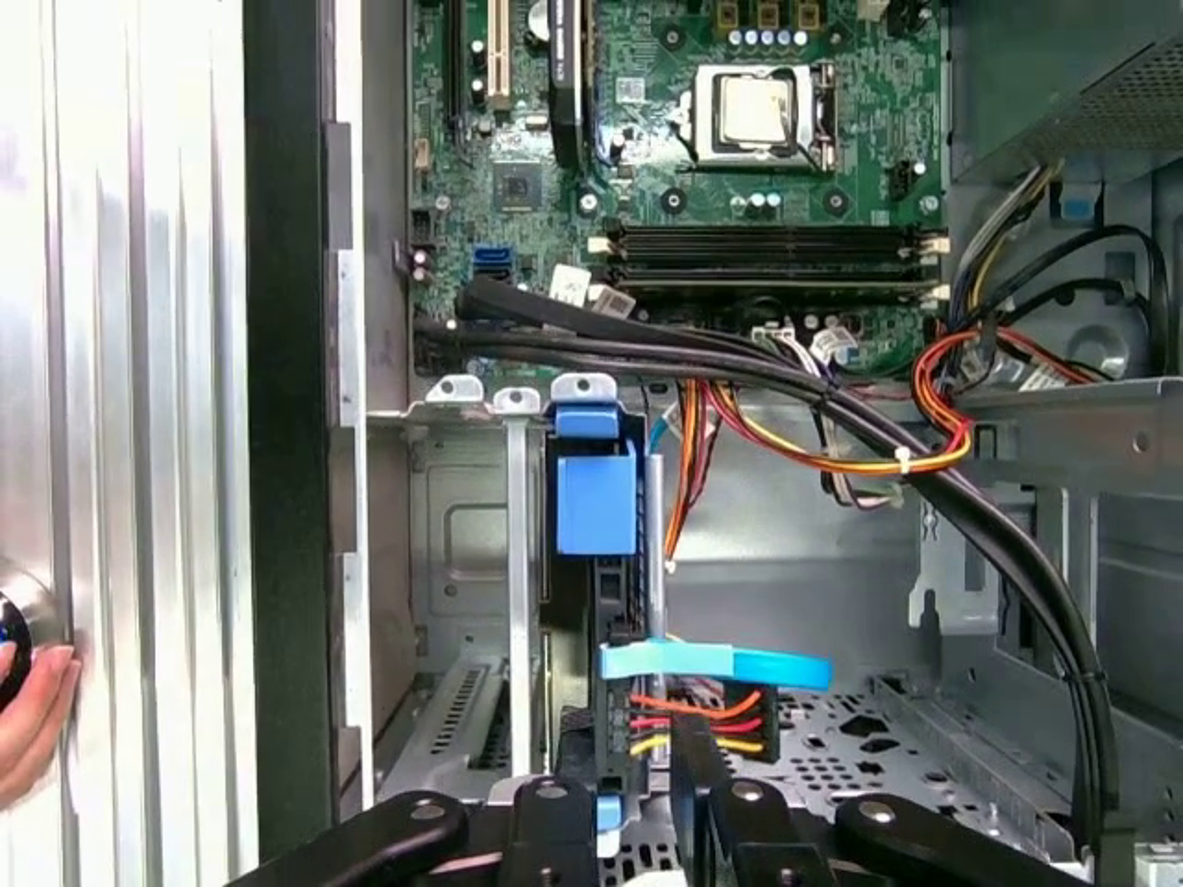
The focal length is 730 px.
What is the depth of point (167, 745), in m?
0.354
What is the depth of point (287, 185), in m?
0.175
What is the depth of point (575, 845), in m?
0.095
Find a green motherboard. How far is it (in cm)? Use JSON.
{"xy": [490, 185], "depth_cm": 33.2}
